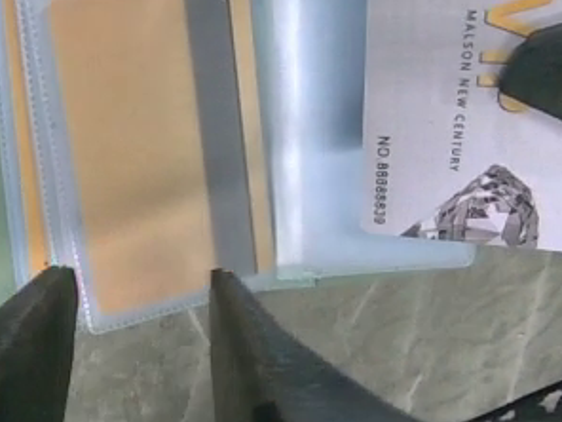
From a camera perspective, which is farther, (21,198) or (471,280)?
(471,280)

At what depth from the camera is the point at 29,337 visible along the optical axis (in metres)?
0.099

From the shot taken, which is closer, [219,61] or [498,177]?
[498,177]

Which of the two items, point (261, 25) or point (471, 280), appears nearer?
point (261, 25)

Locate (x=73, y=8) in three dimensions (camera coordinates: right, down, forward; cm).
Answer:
(-5.4, -5.3, 18.7)

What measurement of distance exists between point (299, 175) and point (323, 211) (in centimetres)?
1.5

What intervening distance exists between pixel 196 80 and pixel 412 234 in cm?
7.1

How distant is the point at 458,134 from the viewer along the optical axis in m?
0.173

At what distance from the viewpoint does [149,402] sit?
0.228m

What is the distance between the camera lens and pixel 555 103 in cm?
15.9

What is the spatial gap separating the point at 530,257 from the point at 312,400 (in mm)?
212

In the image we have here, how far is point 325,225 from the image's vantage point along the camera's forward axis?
232mm

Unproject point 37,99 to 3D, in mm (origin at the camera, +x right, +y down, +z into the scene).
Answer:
(-64, -29, 189)

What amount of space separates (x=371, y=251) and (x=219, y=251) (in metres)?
0.052

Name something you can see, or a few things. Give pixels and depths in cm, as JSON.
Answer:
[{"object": "open sage-green bifold card holder", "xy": [318, 120], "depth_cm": 21.8}]

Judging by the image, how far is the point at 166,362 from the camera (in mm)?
227

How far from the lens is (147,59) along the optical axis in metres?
0.197

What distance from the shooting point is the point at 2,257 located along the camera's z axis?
0.644ft
